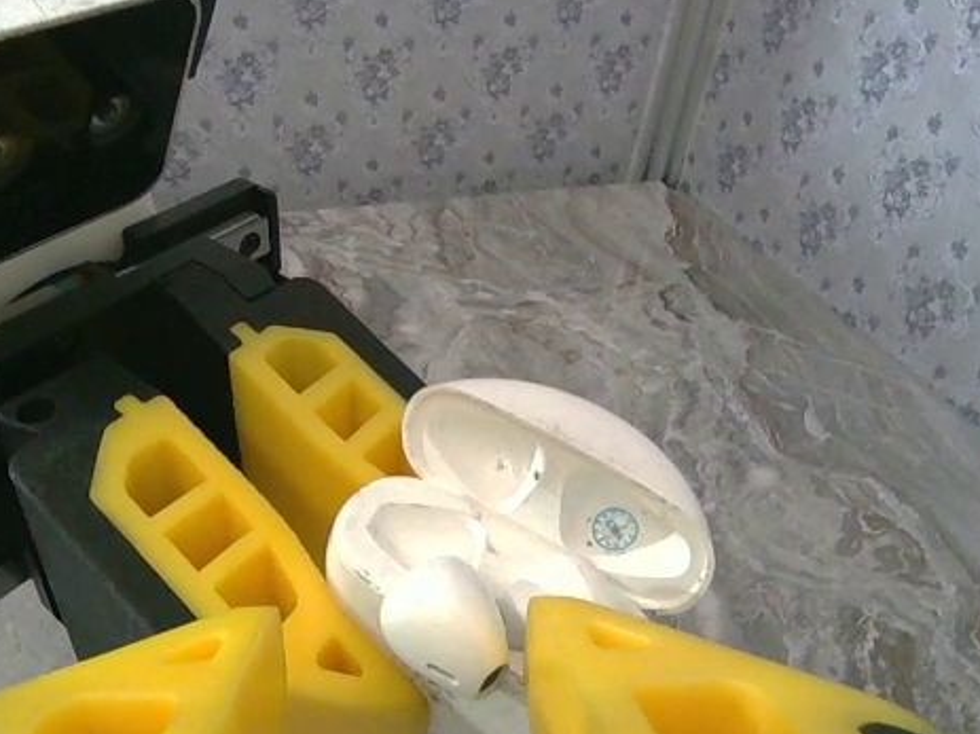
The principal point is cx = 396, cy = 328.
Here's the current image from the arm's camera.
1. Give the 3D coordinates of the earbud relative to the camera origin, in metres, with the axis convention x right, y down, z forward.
(0.006, 0.036, 0.100)
